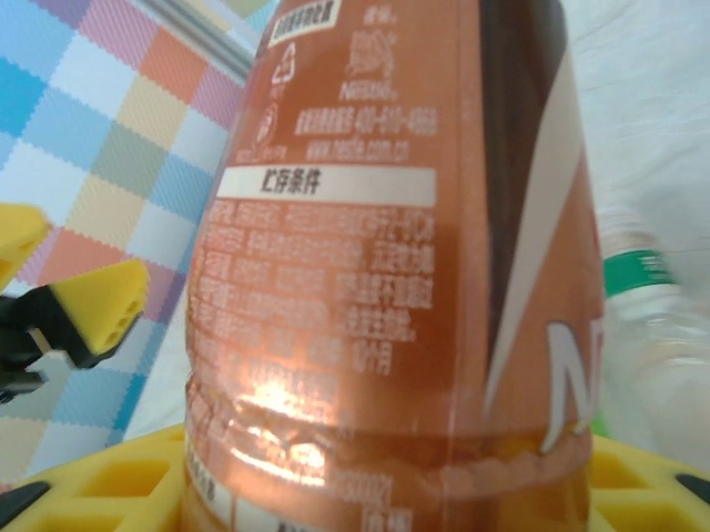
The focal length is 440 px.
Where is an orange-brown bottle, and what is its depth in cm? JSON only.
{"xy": [395, 310], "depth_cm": 5.5}
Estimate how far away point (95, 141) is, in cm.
62.7
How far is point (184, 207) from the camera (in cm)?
72.3
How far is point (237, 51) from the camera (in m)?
0.740
